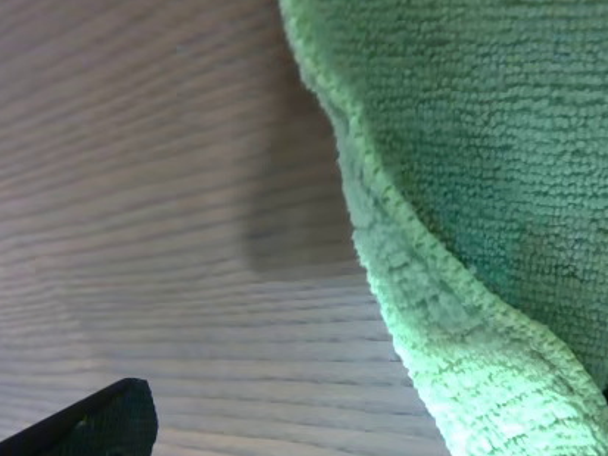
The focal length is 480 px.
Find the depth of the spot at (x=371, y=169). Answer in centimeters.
8.9 centimeters

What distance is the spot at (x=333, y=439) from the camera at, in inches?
5.2 inches

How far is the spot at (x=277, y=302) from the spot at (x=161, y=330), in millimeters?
48 millimeters

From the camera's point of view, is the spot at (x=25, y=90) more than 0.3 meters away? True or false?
false

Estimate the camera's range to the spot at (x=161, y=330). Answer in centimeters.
15.1 centimeters

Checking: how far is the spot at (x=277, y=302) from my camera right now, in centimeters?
12.2 centimeters

